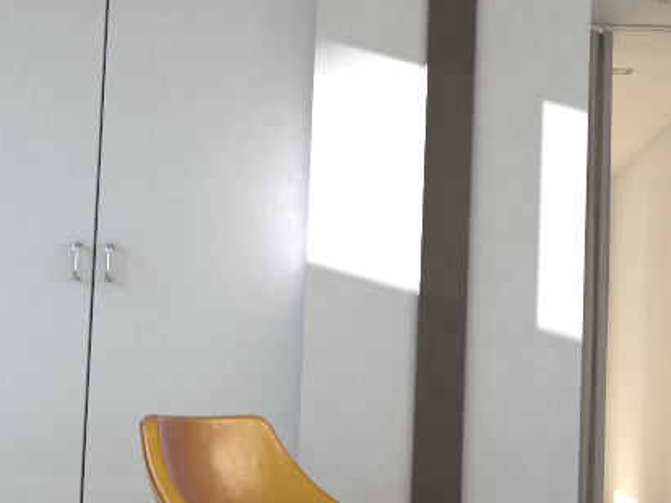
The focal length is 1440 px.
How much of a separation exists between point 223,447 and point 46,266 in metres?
0.91

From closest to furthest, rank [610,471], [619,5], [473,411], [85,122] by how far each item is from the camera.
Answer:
[473,411]
[85,122]
[619,5]
[610,471]

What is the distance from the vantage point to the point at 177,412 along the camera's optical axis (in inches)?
169

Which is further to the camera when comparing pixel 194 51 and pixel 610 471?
pixel 610 471

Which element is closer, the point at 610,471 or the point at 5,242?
the point at 5,242

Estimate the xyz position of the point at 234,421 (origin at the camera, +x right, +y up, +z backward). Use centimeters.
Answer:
(-27, -45, -385)

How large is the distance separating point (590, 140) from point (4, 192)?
97.7 inches

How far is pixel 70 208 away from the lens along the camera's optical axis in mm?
4356

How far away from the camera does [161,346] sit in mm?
4308

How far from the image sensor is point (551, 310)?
413 centimetres

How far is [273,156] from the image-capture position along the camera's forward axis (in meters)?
4.35

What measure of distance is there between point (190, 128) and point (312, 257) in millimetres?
570

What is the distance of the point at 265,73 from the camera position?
4.37 m

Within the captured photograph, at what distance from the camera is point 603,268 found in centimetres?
572

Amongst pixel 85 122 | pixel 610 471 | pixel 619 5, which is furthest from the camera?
pixel 610 471

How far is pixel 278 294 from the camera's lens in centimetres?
431

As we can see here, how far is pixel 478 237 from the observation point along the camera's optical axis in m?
4.16

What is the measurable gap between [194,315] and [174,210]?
323 mm

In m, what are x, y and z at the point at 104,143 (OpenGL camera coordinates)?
(-0.70, 0.33, -4.37)

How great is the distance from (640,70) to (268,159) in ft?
9.33

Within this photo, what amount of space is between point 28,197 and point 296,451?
1112 millimetres

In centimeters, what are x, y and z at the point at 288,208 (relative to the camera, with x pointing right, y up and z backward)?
(-14, 13, -433)

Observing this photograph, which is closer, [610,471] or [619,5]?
[619,5]
